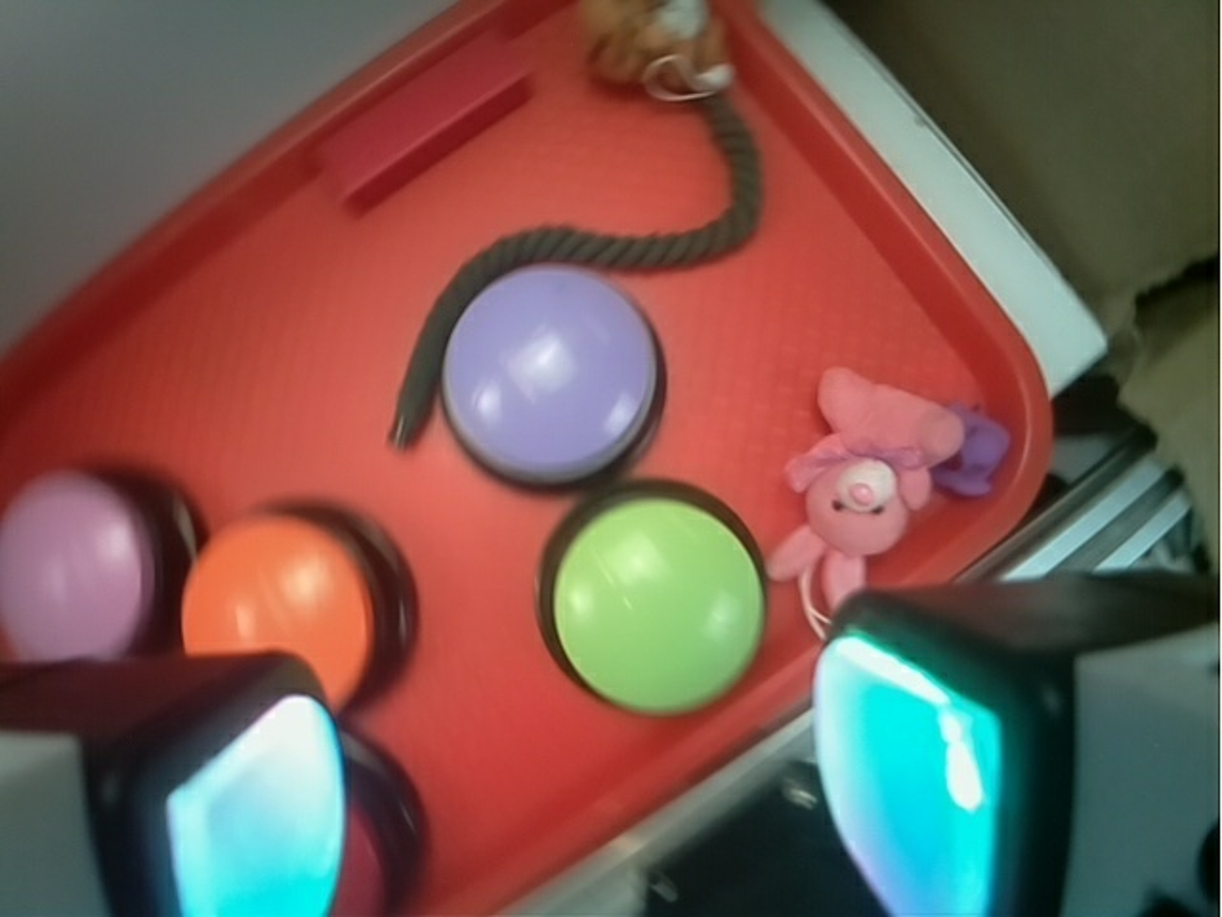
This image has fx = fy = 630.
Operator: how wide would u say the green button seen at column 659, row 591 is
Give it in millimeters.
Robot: 73 millimeters.
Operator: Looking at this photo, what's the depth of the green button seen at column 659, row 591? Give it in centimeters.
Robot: 21.5 centimeters.
